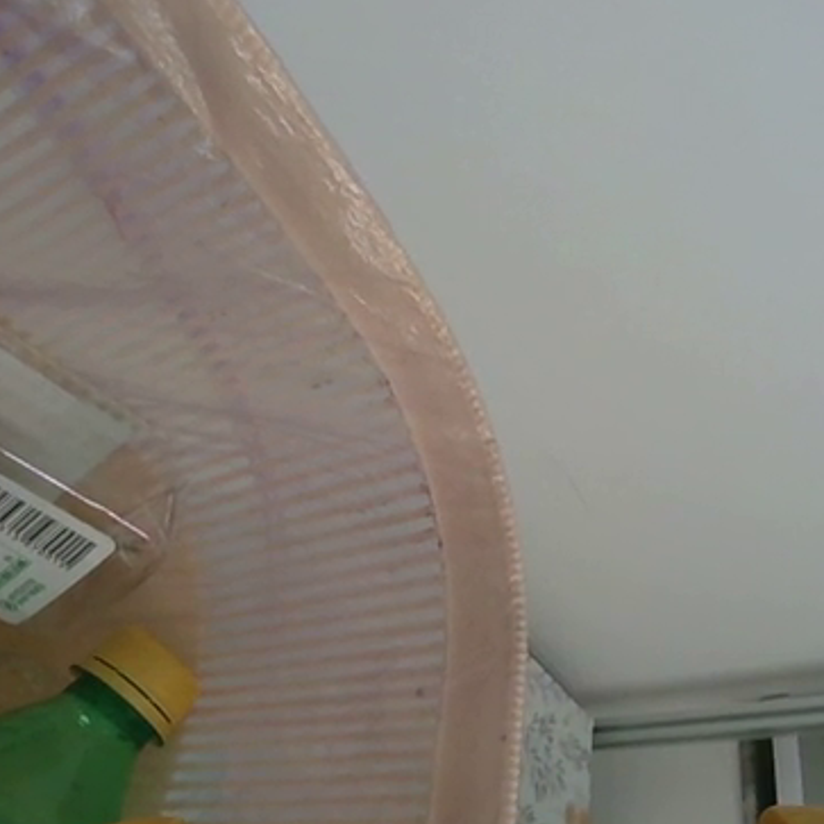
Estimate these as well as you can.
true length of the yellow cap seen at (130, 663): 3 centimeters
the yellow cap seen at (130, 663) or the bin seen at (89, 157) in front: The bin
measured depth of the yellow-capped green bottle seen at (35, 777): 21 centimeters
